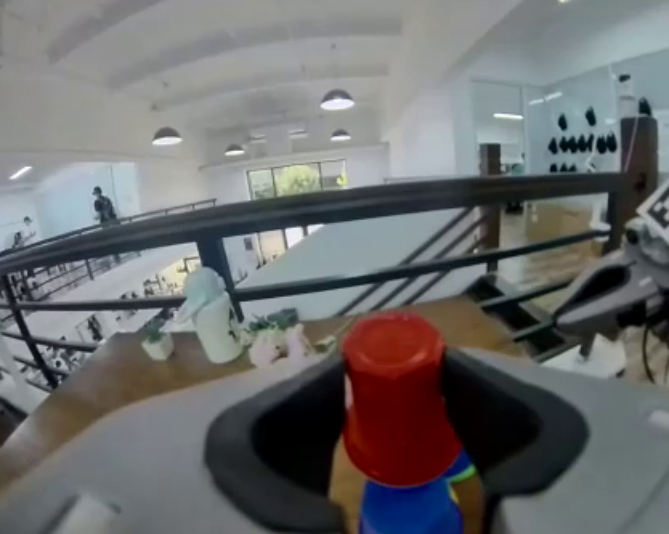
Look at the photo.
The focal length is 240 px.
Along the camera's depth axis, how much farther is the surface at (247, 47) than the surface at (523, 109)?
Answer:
Around 0.5 m
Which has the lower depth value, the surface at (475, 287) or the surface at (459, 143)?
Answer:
The surface at (475, 287)
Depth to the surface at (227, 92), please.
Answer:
Around 3.9 m
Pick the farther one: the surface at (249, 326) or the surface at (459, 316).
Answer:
The surface at (459, 316)
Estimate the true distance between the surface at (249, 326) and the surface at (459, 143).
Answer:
Around 3.3 m
